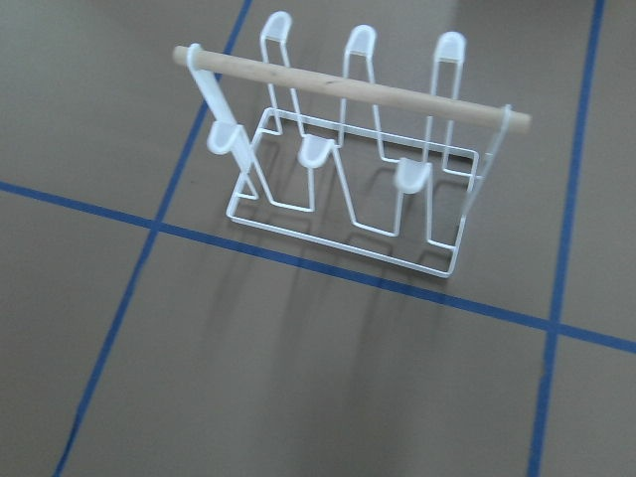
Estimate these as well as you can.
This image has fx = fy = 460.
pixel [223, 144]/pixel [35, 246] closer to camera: pixel [223, 144]
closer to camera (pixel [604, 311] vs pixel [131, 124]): pixel [604, 311]
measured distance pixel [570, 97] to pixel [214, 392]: 0.465 m
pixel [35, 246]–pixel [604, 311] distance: 0.572 m
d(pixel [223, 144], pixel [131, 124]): 0.264 m
